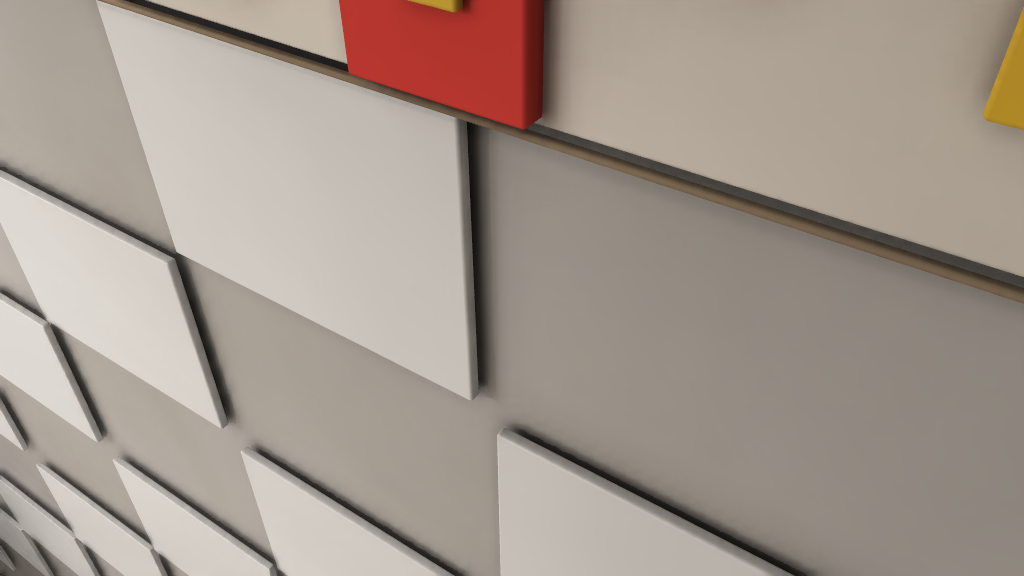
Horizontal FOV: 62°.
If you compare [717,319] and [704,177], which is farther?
[717,319]

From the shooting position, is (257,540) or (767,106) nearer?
(767,106)

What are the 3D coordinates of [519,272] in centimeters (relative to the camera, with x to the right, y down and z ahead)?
(0.4, -0.8, 41.6)

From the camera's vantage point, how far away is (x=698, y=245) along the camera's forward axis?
345mm

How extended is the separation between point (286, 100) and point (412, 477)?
11.39 inches

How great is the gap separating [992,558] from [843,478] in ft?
0.21

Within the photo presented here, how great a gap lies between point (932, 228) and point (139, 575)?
1226 millimetres

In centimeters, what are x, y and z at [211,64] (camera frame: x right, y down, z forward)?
(-15.8, -11.8, 44.5)

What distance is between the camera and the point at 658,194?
0.34 m

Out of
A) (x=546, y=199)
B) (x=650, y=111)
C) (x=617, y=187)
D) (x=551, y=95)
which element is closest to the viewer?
(x=650, y=111)

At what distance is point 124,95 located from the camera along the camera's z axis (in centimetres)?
54.1

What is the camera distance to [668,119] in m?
0.30

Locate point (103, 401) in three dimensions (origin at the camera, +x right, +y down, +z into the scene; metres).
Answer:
(-0.440, 0.122, 0.912)

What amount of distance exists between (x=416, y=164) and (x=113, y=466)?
818 mm

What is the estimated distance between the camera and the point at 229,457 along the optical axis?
78.4 cm

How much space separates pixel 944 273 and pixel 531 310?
0.20 metres

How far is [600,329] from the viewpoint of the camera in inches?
15.96

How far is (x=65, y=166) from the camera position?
649mm

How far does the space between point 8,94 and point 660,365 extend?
0.54 metres

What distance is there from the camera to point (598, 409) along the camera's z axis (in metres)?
0.44

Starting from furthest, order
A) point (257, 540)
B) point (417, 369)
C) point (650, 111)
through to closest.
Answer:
point (257, 540)
point (417, 369)
point (650, 111)

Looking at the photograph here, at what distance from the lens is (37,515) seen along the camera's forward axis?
4.602 ft
